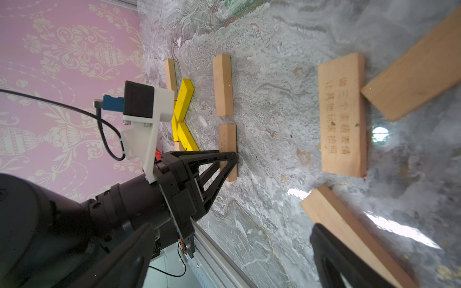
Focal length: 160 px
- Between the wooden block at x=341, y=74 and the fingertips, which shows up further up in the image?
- The wooden block at x=341, y=74.
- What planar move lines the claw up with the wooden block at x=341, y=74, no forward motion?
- 73 millimetres right, 77 millimetres up.
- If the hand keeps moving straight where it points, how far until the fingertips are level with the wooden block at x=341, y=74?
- Approximately 52 millimetres.
